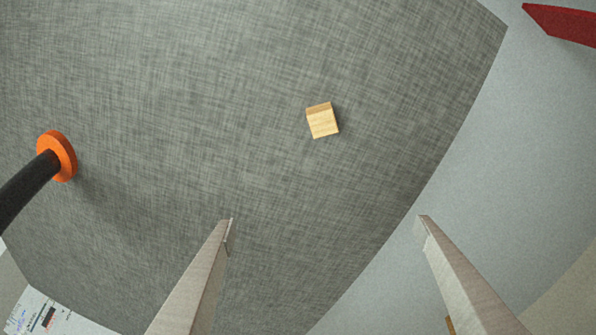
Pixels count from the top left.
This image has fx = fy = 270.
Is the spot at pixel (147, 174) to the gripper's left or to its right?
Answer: Should be left.
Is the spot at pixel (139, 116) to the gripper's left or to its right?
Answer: Should be left.
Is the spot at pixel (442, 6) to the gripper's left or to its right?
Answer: Should be right.
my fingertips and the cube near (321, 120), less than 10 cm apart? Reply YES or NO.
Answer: NO.
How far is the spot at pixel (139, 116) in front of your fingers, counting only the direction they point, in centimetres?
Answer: The spot at pixel (139, 116): 20.5 cm.
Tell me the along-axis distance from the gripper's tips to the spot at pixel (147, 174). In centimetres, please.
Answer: It's 20.9 cm.
